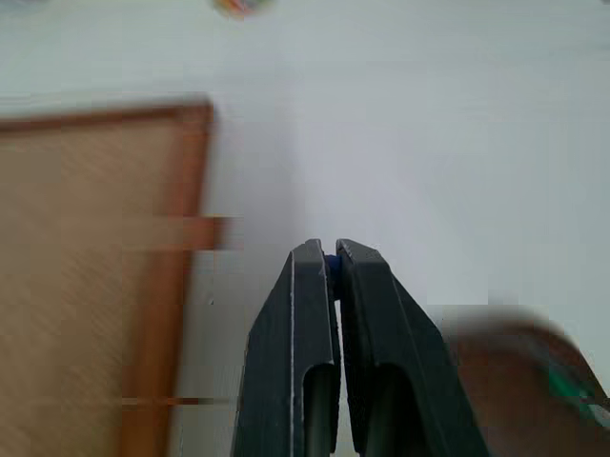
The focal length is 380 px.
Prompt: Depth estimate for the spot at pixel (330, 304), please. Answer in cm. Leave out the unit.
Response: 7.1

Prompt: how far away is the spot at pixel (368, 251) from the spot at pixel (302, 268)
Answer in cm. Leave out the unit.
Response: 1.9

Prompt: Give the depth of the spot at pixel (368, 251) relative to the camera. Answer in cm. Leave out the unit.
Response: 8.8

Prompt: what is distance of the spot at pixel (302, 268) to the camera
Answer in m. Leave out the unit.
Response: 0.078

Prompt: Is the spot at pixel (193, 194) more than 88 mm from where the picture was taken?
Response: Yes

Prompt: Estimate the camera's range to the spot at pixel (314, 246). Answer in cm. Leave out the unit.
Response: 8.9

